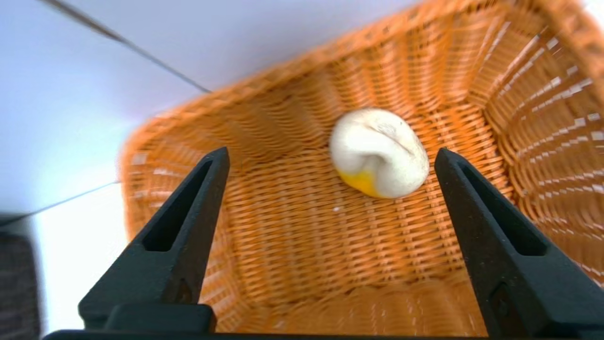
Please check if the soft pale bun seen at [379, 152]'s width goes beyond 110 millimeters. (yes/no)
No.
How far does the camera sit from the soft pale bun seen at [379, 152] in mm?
191 millimeters, roughly.
